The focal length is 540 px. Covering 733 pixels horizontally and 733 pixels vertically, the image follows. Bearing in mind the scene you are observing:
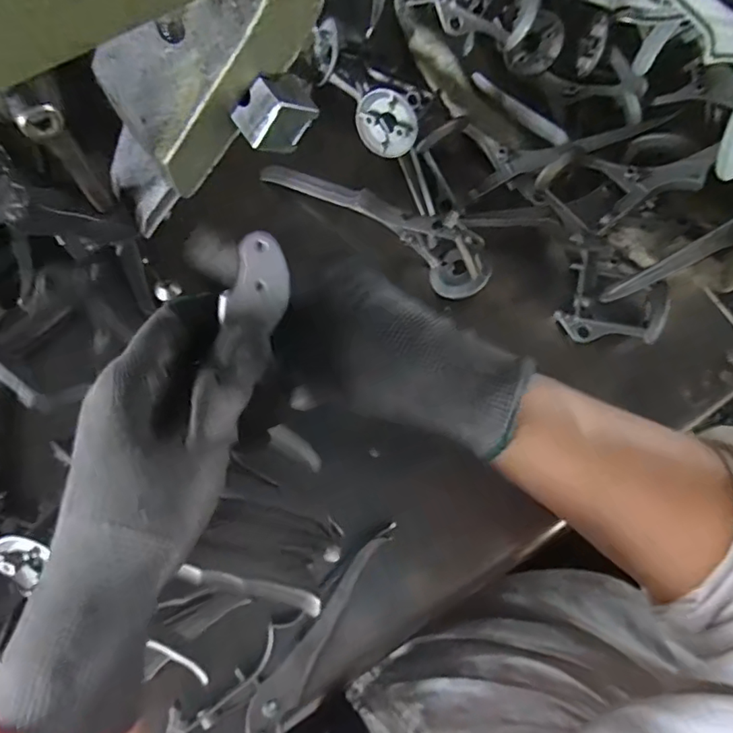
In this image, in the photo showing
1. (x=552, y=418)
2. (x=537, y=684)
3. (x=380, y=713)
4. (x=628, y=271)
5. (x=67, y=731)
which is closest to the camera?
(x=67, y=731)

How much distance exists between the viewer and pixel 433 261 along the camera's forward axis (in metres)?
0.386

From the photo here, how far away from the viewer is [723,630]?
25.1cm

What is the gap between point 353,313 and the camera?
0.241 metres

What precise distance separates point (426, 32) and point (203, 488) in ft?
1.237

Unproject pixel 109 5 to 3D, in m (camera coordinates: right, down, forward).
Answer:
(-0.062, -0.087, 0.130)

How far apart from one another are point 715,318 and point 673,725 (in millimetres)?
308

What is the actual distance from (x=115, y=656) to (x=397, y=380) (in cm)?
14.7

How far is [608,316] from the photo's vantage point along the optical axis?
0.418m

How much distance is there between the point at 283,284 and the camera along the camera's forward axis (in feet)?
0.734

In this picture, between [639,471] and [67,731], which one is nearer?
[67,731]

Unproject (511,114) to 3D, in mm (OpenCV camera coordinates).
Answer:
(108, -189, 403)

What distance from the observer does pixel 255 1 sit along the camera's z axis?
0.158 m

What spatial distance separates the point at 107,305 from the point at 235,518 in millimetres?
144

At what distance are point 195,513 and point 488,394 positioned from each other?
130 millimetres

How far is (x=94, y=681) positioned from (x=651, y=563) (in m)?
0.244

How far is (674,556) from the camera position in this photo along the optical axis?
0.255 m

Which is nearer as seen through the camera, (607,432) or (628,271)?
(607,432)

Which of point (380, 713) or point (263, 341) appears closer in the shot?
point (263, 341)

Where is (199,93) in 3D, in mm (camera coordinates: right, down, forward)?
(-56, -91, 179)

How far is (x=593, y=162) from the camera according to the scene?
36.9cm

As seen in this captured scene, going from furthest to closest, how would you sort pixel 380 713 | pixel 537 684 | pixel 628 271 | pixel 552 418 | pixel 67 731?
pixel 628 271
pixel 380 713
pixel 537 684
pixel 552 418
pixel 67 731

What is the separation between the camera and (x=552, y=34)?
39.1cm
